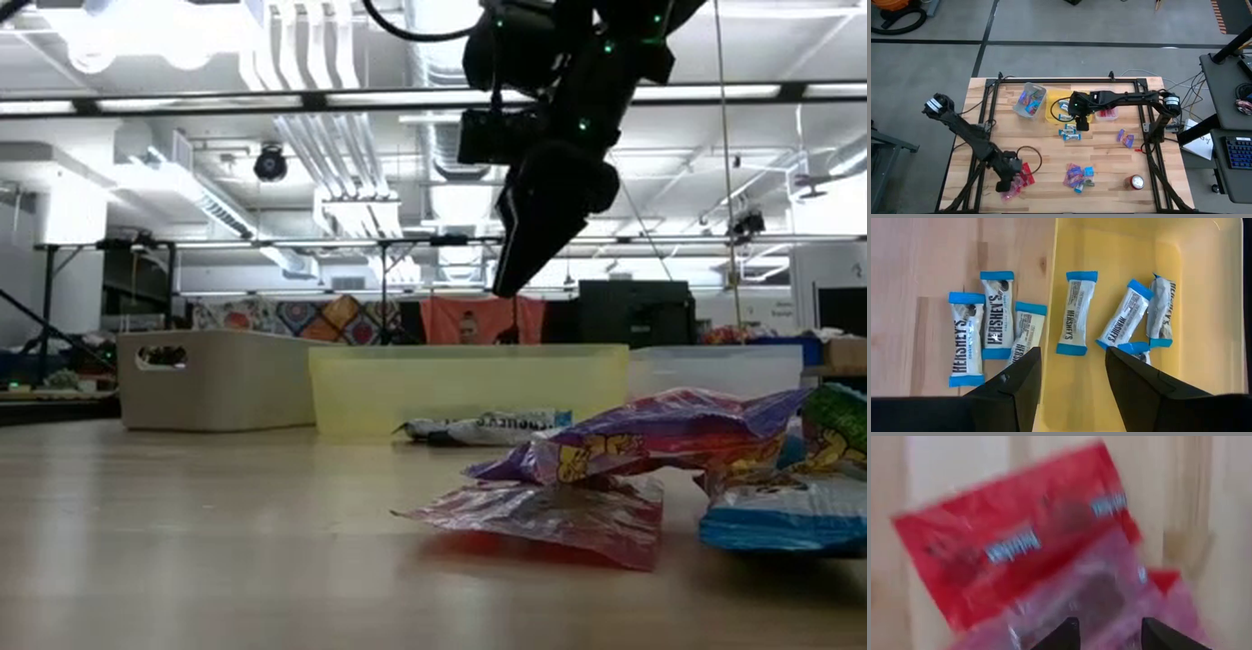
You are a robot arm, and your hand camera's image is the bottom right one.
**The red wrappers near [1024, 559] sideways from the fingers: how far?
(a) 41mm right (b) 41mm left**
(b)

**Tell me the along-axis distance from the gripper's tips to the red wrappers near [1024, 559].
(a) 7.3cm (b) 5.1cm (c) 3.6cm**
(c)

